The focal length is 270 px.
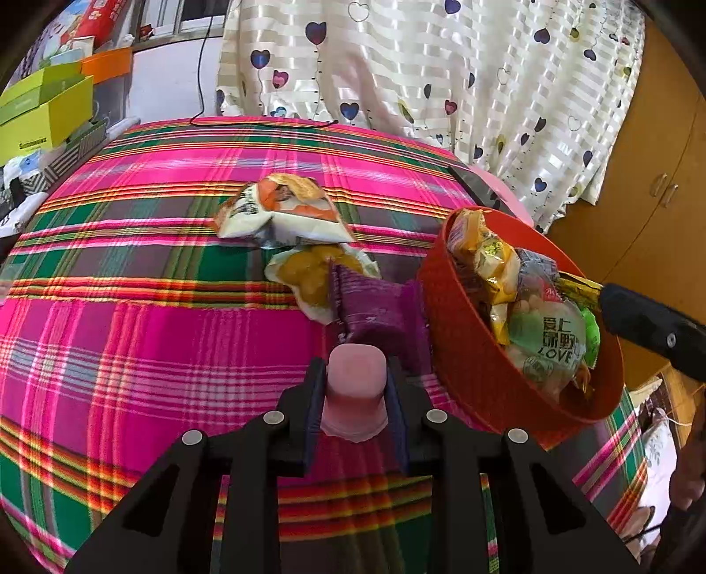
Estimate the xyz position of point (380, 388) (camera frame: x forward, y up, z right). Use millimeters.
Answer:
(106, -38, 12)

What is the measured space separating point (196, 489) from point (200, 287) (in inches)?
5.67

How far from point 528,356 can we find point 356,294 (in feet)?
0.396

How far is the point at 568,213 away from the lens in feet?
2.467

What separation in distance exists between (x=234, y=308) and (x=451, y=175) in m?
0.446

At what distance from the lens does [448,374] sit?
0.502 feet

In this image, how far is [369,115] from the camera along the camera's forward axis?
0.544m

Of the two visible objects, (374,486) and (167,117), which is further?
(167,117)

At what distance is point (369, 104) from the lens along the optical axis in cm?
51.3

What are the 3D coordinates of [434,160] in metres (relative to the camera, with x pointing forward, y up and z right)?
(0.476, 0.271, 0.167)

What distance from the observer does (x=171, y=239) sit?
183 millimetres

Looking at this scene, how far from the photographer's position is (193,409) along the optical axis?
4.52 inches

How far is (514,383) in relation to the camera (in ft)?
0.373

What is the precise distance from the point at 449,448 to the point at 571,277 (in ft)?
0.753

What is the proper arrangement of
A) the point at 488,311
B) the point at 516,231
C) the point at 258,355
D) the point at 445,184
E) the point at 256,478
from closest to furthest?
the point at 256,478 → the point at 258,355 → the point at 488,311 → the point at 516,231 → the point at 445,184

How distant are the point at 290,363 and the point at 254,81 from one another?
0.577m

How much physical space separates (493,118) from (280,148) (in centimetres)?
64.2

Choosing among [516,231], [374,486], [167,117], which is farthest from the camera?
[167,117]

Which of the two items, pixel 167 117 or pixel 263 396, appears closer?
pixel 263 396

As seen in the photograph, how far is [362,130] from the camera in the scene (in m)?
0.499

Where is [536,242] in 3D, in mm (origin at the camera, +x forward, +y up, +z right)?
(245, 60, 205)

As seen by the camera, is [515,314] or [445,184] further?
[445,184]

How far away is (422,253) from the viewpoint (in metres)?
0.246
